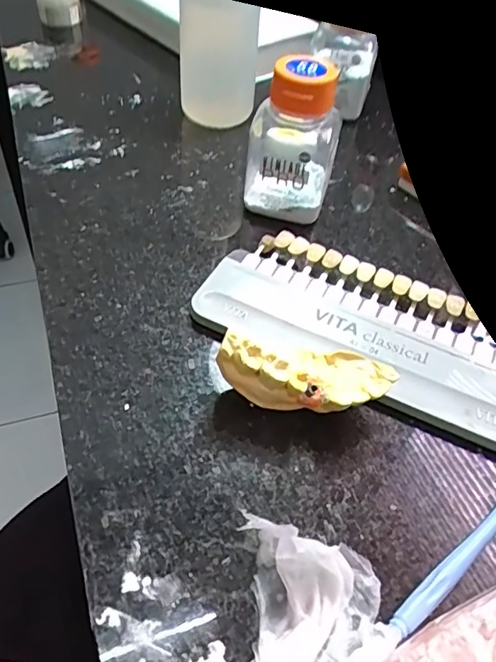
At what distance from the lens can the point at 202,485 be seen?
178 mm

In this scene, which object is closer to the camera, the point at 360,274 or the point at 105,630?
the point at 105,630

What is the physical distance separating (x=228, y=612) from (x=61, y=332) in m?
0.124

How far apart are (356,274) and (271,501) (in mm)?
116

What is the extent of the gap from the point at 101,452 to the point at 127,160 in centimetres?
18.9

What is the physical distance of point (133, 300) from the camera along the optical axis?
0.760 feet

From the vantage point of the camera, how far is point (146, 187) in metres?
0.287

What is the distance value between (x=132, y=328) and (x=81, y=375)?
3.0cm

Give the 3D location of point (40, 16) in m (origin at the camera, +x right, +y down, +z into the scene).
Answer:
(-0.160, -0.243, 0.406)

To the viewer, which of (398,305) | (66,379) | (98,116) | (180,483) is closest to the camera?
(180,483)

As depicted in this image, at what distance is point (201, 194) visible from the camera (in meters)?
0.287

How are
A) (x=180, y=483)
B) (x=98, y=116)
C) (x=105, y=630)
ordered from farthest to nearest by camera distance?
(x=98, y=116) → (x=180, y=483) → (x=105, y=630)

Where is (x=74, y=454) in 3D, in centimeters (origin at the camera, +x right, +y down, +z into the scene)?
(-6.0, 4.3, 18.2)

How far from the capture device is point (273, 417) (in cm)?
19.7

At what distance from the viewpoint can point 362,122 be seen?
0.360 metres

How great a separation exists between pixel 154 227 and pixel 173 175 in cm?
4.9

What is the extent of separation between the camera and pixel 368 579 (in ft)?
0.529

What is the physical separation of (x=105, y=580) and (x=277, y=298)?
130 mm

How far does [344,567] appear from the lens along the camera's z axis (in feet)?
0.517

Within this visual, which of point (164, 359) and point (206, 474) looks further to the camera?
point (164, 359)

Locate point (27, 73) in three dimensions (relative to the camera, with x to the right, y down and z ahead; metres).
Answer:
(-0.156, -0.183, 0.373)

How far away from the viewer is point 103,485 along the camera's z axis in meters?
0.175

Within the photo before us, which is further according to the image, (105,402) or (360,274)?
(360,274)
